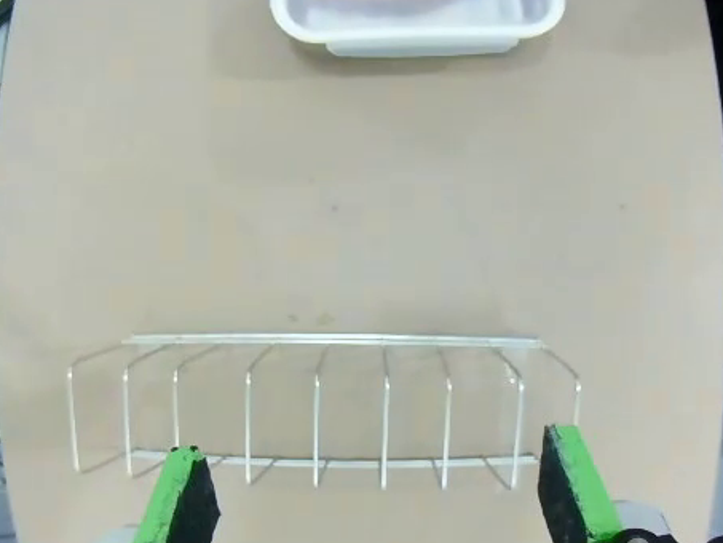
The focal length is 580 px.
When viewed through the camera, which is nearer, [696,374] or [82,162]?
[696,374]

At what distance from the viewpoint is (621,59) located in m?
0.401

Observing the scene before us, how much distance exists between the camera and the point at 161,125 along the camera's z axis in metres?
0.424

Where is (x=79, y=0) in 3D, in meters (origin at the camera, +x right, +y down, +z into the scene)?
(-0.251, -0.243, 0.437)

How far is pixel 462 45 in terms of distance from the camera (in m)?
0.382

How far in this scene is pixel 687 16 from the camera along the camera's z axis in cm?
39.9

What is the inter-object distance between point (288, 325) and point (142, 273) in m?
0.119

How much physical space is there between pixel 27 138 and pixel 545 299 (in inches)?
17.13

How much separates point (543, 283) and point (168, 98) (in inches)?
12.39

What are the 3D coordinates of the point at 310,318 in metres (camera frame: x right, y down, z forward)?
(-0.036, 0.033, 0.409)

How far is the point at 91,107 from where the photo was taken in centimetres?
42.8

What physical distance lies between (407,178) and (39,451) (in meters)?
0.371

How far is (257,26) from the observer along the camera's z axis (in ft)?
1.393

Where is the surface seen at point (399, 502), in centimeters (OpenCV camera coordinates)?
(2.7, 16.6, 39.7)

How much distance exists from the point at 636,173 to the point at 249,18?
1.044 ft

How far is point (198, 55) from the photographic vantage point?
0.425 meters

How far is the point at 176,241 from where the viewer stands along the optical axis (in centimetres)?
41.8

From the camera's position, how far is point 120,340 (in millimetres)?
418

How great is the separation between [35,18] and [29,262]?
0.724 feet
